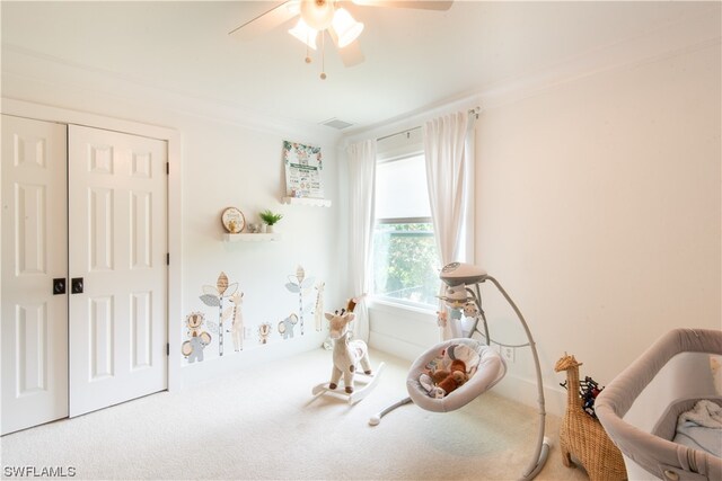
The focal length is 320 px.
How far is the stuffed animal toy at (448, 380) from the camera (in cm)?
204.1
